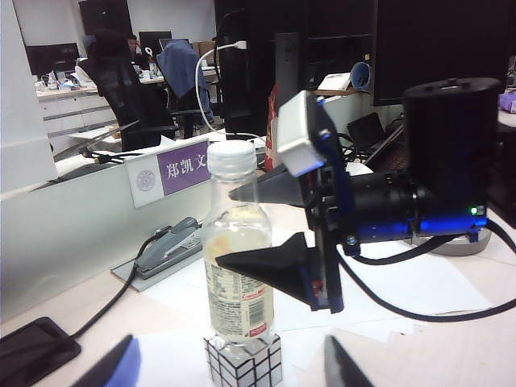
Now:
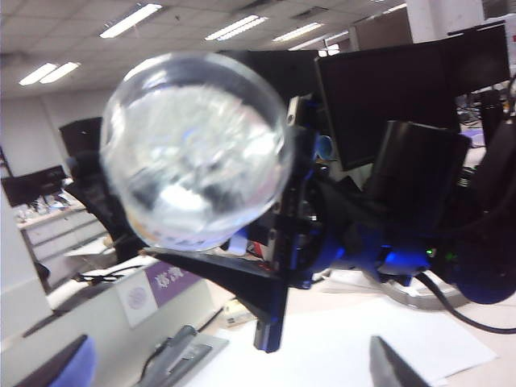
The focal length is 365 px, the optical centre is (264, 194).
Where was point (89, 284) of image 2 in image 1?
[95, 161]
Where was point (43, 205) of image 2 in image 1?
[54, 80]
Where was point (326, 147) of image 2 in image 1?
[363, 76]
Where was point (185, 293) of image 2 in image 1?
[193, 188]
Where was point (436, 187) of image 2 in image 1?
moved
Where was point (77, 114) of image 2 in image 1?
out of view
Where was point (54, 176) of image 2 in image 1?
[68, 54]
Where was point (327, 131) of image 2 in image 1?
[369, 58]
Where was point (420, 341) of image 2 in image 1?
[418, 279]
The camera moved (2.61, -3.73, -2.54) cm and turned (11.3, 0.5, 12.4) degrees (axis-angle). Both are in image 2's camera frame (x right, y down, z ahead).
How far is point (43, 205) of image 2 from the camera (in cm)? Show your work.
Match in image 1: (54, 80)
Lens distortion: small
Without the rotation = (54, 80) rotated by (-11.3, -0.5, -12.4) degrees = (44, 201)
Disparity in y = 201 - 205 = -4 px, too small to triangulate
Depth by eye ≈ 402.1 cm
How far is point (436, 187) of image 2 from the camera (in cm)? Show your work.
Match in image 1: it moved, so can't triangulate
Depth by eye ≈ 25.3 cm
